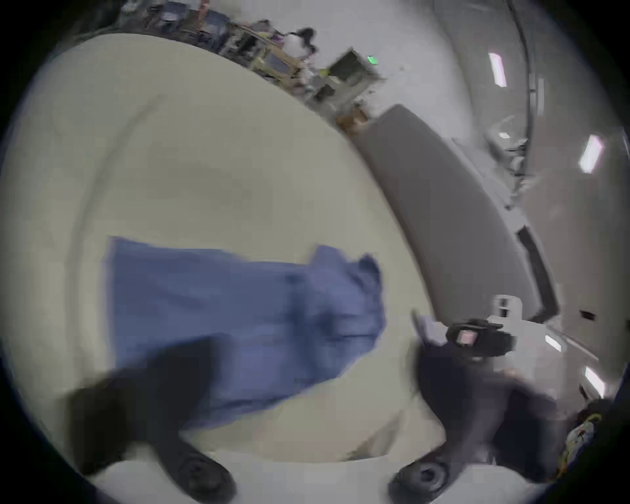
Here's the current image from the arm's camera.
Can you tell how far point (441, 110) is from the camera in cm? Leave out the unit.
496.6
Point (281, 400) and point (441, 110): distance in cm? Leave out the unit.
928.0
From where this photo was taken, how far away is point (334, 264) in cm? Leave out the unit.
33.7
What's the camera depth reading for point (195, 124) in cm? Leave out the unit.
25.0
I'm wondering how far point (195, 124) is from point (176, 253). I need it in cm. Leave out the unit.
27.7
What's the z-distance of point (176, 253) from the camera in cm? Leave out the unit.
15.1
